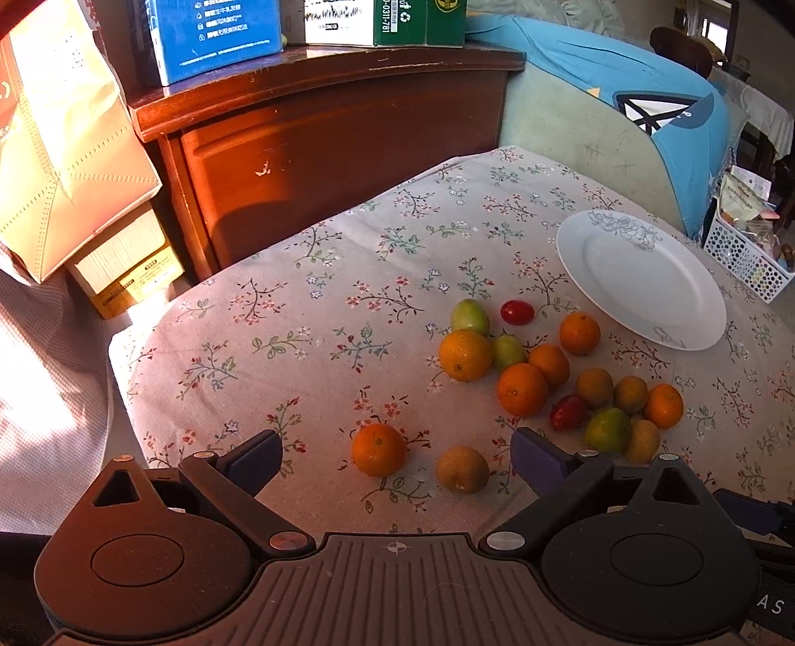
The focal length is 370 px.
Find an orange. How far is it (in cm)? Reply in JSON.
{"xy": [379, 449], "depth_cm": 18.7}
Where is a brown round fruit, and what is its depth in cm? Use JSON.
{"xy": [462, 469], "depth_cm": 18.1}
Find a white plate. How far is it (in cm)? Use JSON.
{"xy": [641, 277], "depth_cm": 31.4}
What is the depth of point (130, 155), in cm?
23.8
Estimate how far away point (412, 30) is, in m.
0.263
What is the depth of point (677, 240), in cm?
35.7
